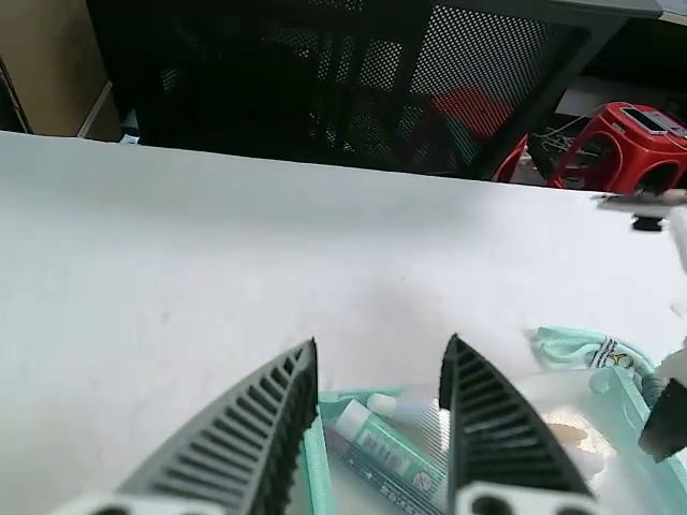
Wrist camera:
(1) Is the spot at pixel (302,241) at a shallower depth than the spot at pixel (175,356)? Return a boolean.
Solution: False
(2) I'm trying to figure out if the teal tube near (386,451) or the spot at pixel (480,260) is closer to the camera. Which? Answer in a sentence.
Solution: Of the teal tube near (386,451) and the spot at pixel (480,260), the lower depth value goes to the teal tube near (386,451).
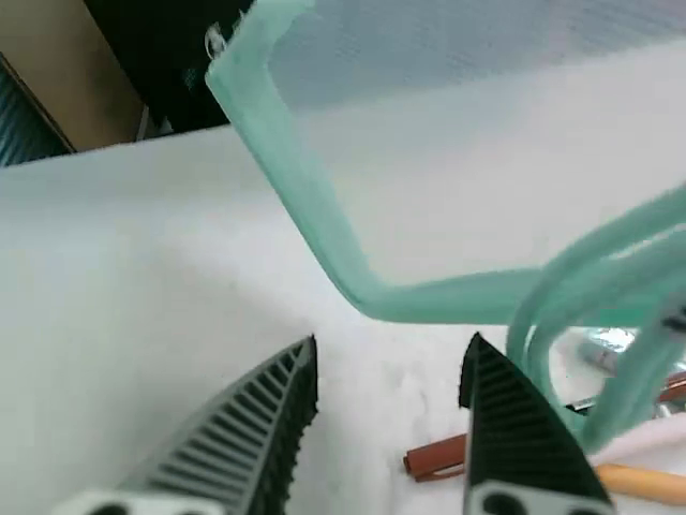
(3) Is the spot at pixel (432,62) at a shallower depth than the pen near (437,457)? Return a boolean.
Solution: False
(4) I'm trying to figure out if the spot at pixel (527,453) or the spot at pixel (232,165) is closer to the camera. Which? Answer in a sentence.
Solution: Of the spot at pixel (527,453) and the spot at pixel (232,165), the lower depth value goes to the spot at pixel (527,453).
